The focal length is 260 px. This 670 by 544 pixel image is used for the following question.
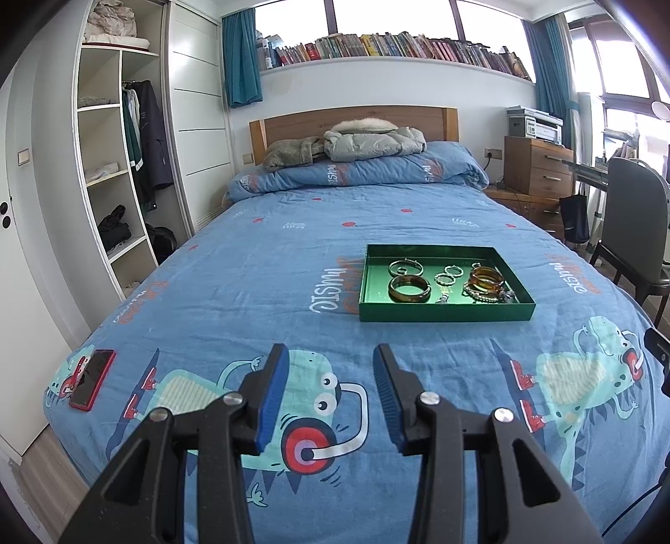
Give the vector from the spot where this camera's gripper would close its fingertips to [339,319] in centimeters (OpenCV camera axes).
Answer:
(1.3, 2.5, 27.5)

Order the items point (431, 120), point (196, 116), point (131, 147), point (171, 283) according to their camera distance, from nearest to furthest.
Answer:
point (171, 283), point (131, 147), point (196, 116), point (431, 120)

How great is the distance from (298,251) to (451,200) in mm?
775

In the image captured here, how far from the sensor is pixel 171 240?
4.586ft

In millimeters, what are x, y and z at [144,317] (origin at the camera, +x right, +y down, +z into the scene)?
(-435, 84, 480)

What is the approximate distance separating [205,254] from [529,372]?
2.797 ft

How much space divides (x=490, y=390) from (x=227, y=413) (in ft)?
1.021

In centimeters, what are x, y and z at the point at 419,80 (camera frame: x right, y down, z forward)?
(66.1, -151.3, 140.2)

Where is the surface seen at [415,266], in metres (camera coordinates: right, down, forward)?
(0.175, -0.032, 0.517)

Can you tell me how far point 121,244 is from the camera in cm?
100.7

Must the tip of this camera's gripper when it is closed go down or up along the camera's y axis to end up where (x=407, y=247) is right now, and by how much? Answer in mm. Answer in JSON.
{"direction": "up", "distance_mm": 110}

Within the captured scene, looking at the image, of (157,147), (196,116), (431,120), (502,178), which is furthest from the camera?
(502,178)

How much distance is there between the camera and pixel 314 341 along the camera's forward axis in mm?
372

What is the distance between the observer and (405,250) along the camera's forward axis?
21.27 inches

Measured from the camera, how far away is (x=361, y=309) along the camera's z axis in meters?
0.383

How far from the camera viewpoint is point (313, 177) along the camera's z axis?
4.473 ft

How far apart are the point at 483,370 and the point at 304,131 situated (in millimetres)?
1899

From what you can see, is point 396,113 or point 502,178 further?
point 502,178

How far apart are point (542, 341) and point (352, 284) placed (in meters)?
0.359

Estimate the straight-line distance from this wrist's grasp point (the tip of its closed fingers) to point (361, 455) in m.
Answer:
0.178

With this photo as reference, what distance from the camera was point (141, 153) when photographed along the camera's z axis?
3.290 ft

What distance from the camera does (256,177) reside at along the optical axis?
54.90 inches

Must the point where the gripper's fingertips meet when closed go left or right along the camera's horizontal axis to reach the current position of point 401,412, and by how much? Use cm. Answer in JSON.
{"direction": "right", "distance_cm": 2.2}

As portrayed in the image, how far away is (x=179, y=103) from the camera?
1.097 meters

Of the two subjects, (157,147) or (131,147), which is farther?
(157,147)

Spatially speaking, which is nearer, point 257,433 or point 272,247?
point 257,433

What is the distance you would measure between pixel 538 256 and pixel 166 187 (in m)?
1.805
